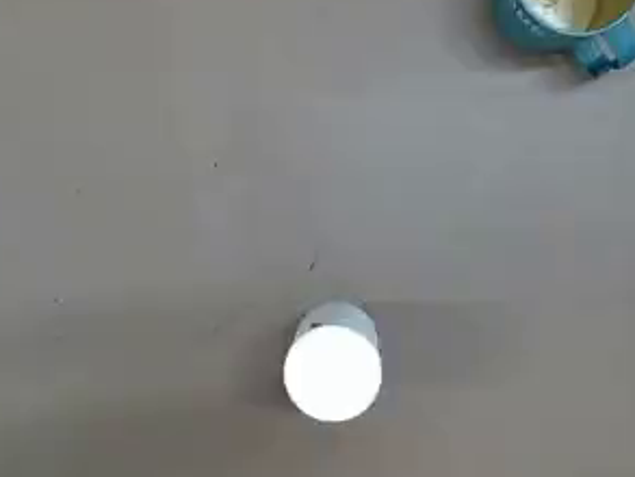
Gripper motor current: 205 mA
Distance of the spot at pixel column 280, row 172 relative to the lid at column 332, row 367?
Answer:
16.5 cm
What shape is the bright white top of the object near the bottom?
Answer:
Round, like a circle.
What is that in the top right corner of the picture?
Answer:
It looks like a blue mug, partly cut off by the edge of the picture.
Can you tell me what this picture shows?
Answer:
It shows a plain greyish surface seen from above, with a white-topped cylindrical container near the bottom and part of a blue mug-like vessel in the top right corner.
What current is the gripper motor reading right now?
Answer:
The gripper motor current reads 205 mA.
